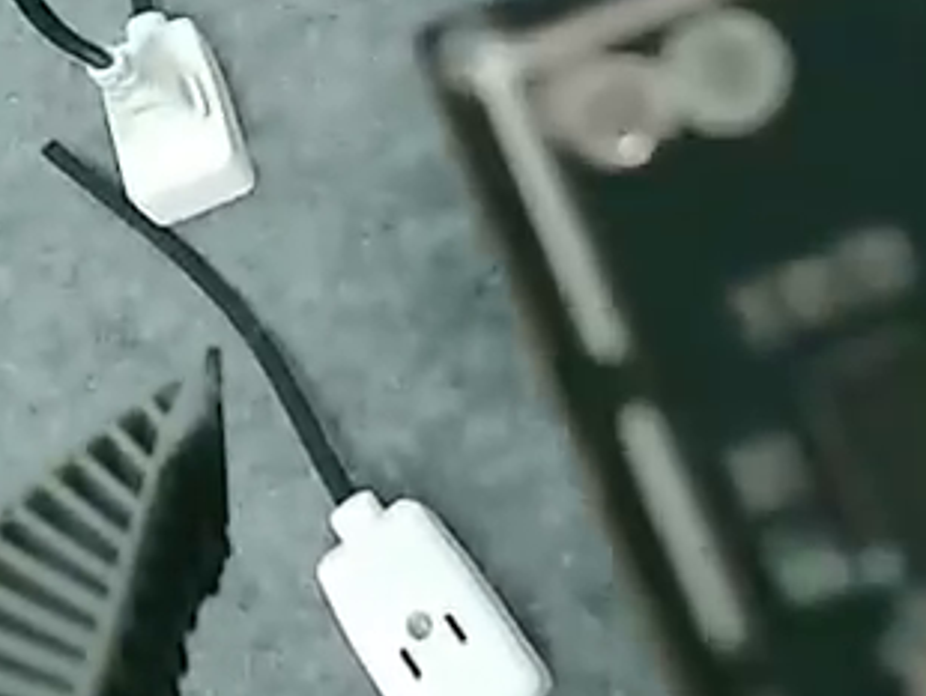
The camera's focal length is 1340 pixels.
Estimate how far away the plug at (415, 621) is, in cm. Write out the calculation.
Physical size ≈ 3.0 cm
Edges: (360, 659), (482, 578)
Size in pixels = √((482 - 360)² + (659 - 578)²) = 146 px
Depth = focal length · physical size / size in pixels = 1340 · 3.0 / 146 = 27.5 cm
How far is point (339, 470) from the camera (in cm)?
31.3
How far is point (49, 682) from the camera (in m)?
0.09
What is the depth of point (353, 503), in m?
0.30
